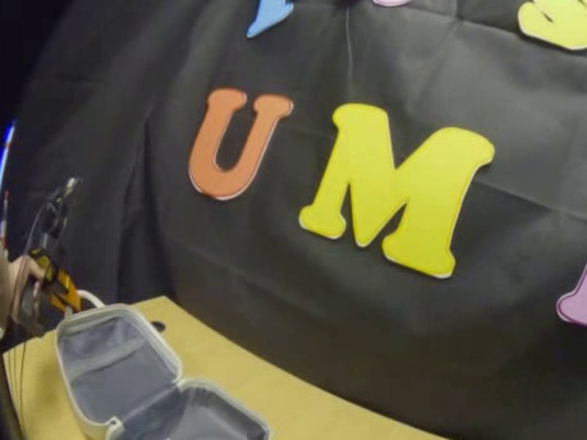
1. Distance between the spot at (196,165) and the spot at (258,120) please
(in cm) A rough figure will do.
~21 centimetres.
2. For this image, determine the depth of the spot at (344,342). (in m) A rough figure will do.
~0.80 metres.
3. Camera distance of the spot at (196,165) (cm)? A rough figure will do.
~103 centimetres.
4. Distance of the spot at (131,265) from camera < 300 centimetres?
Yes.
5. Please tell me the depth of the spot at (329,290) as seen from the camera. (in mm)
~811 millimetres.
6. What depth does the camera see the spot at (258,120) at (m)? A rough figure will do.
~0.95 metres.
